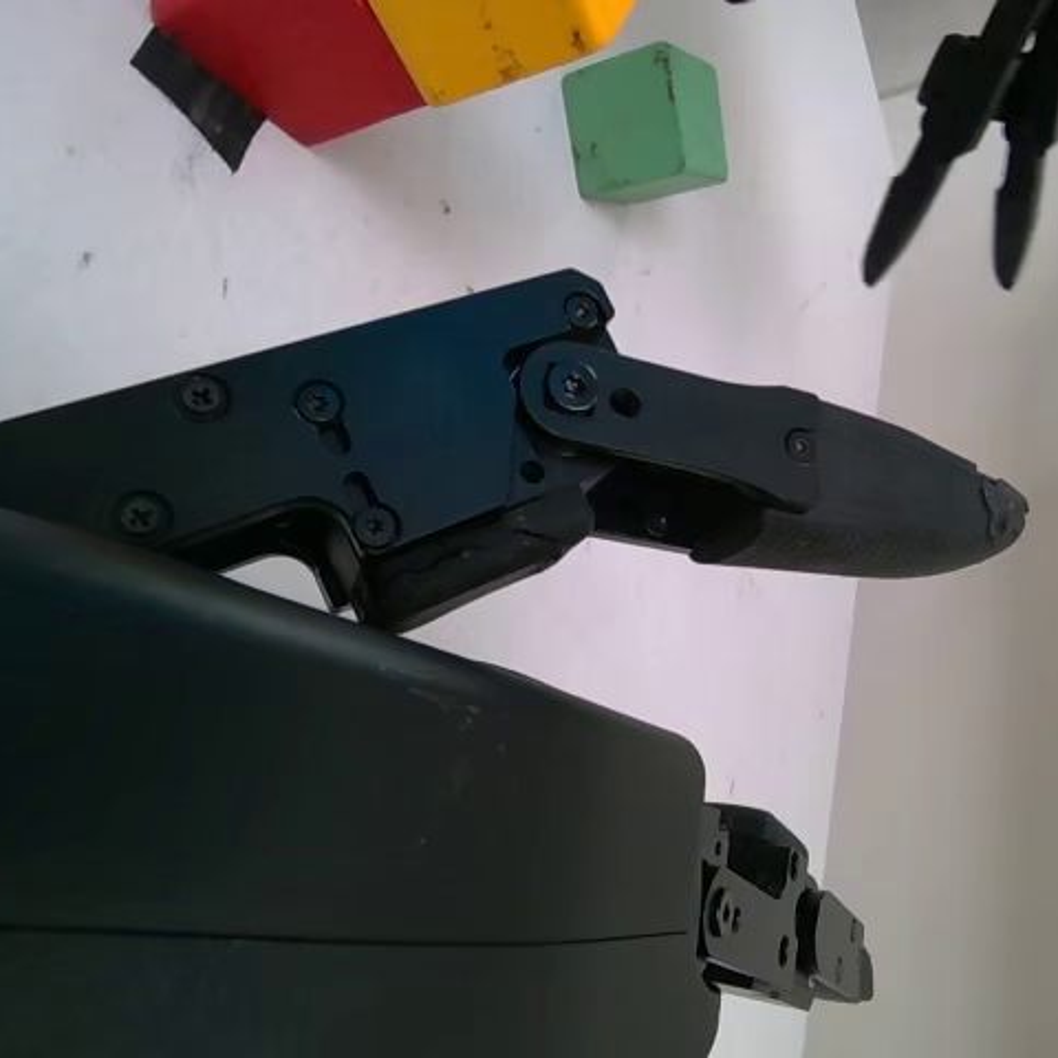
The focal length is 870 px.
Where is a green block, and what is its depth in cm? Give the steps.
Pixel: (642, 109)
Edges: (572, 136), (719, 110)
Apparent size = sqrt((719 - 572)^2 + (136 - 110)^2) = 149 px
Physical size ≈ 6.2 cm
Depth = focal length * physical size / apparent size = 870 * 6.2 / 149 = 36.2 cm
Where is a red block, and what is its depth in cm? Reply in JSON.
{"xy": [318, 65], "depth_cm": 20.1}
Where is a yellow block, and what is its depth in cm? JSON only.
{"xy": [461, 49], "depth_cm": 18.7}
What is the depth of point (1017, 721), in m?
0.840
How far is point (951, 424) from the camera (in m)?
1.098
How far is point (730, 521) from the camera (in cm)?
10.1
